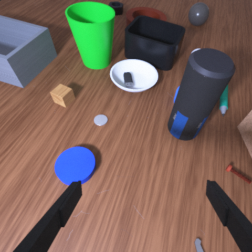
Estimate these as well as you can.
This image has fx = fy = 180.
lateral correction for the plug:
Left.
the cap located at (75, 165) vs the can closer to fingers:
The can.
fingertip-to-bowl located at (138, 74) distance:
0.30 meters.
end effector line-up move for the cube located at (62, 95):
Left by 0.13 meters, then up by 0.05 meters.
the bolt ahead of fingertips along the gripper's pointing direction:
0.13 meters.
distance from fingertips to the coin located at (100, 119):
0.20 meters.
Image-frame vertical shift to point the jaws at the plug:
Up.
